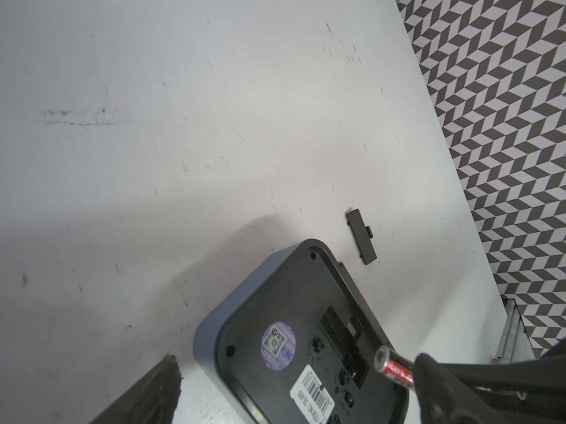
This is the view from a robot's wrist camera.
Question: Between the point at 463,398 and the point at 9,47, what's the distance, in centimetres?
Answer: The vector from the point at 463,398 to the point at 9,47 has a length of 24.3 centimetres.

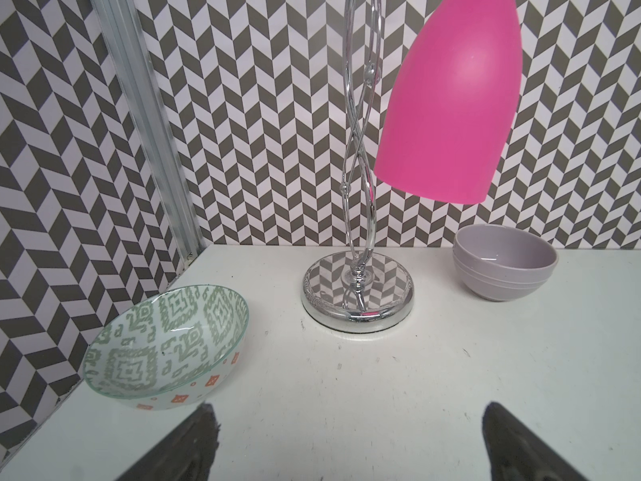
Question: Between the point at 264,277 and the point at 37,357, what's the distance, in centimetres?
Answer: The vector from the point at 264,277 to the point at 37,357 has a length of 25.2 centimetres.

